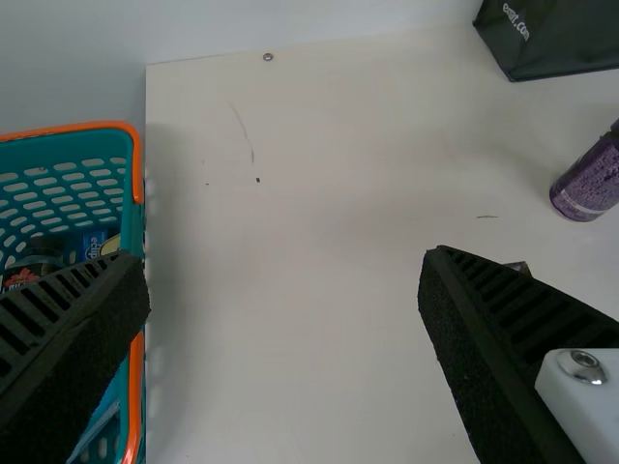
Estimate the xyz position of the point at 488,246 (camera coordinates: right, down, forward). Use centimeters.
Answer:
(18.8, 2.1, 39.3)

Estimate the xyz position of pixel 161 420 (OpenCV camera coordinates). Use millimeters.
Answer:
(-127, 166, 320)

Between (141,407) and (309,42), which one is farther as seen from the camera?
(309,42)

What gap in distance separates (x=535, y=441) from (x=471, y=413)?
0.076ft

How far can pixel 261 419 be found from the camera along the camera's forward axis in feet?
1.049

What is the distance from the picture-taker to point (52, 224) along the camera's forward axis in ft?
1.710

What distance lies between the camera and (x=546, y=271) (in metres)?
0.380

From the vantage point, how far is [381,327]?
355 millimetres

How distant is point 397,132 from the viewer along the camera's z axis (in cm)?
46.2

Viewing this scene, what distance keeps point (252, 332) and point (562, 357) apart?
0.314 meters

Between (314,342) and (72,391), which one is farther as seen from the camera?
(314,342)

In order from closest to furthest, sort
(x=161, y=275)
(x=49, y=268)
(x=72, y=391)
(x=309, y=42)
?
(x=72, y=391) → (x=161, y=275) → (x=49, y=268) → (x=309, y=42)

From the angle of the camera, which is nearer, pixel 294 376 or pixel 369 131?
pixel 294 376

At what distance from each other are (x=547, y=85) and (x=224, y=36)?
1.430 feet

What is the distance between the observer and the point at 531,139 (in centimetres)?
45.6

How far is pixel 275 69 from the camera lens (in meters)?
0.513

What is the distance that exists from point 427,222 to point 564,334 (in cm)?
33.9

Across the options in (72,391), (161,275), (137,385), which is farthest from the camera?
(161,275)

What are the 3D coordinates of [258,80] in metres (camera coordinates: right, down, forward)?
(-0.068, -0.194, 0.503)

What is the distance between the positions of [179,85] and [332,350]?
0.390 metres

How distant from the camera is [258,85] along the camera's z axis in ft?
1.637

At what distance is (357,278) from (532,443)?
319 millimetres

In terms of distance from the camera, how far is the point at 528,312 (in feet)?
0.273
